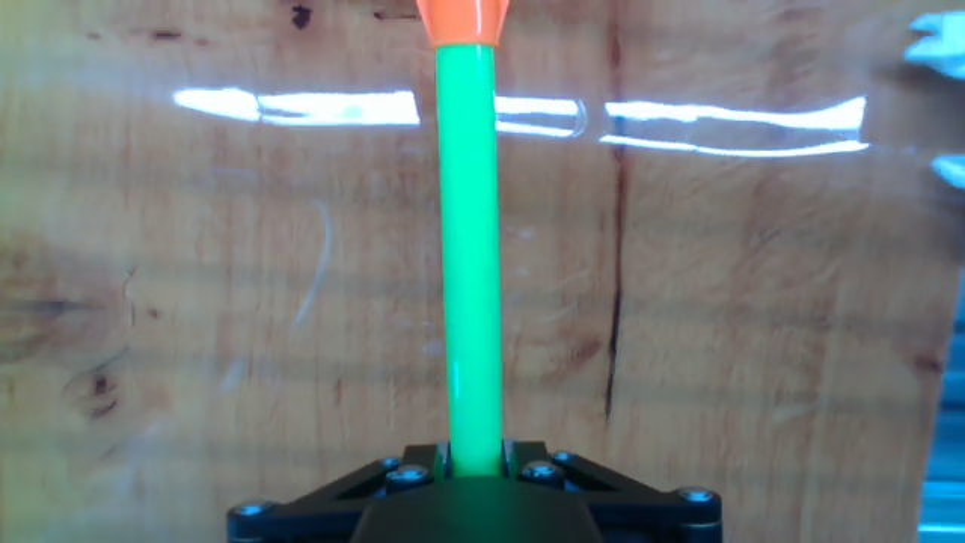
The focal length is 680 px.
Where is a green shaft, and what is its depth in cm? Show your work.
Location: (463, 61)
Edges: (443, 261), (498, 259)
Apparent size = sqrt((498 - 443)^2 + (261 - 259)^2) = 55 px
True size ≈ 1.1 cm
Depth = focal length * true size / apparent size = 680 * 1.1 / 55 = 13.6 cm
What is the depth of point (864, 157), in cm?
31.6
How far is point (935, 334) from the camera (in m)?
0.33
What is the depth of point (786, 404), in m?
0.33
